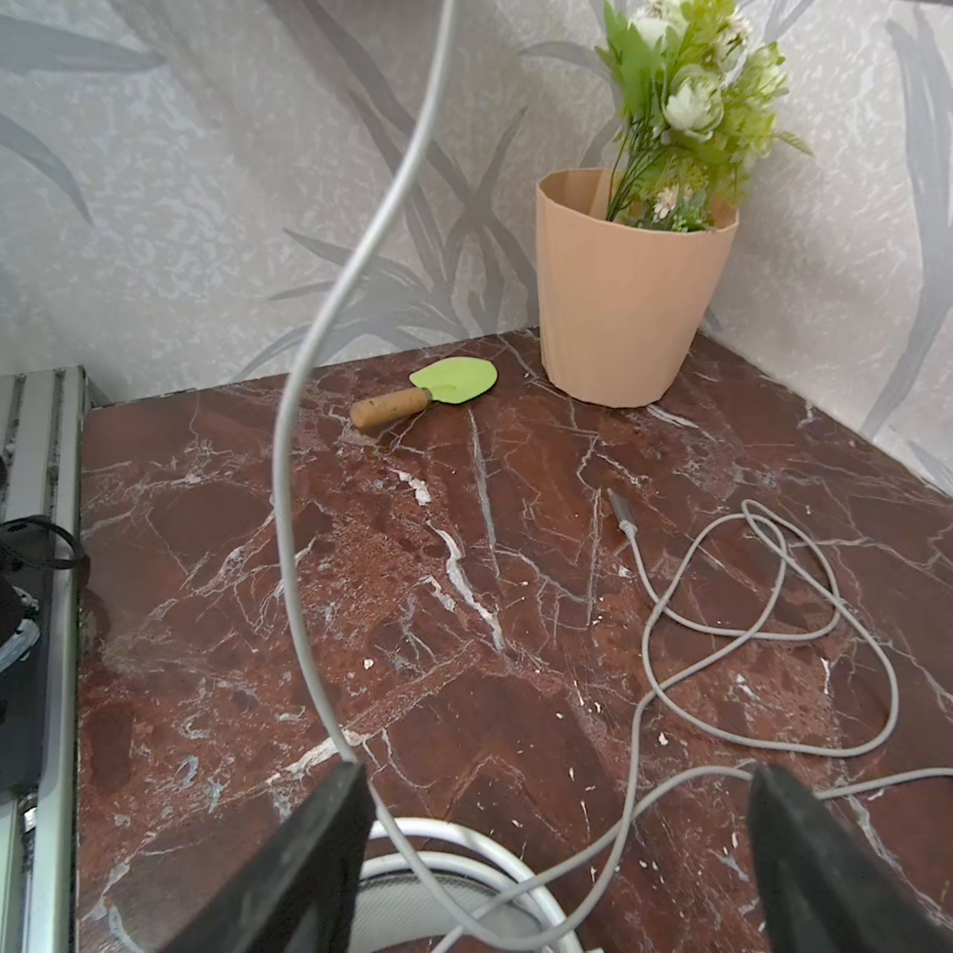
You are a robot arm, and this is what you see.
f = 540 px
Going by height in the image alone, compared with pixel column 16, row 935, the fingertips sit higher.
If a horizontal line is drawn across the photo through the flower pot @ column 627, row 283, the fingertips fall below it.
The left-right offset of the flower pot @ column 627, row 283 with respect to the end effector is 7.3 centimetres right.
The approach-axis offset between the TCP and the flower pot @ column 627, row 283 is 43.9 centimetres.
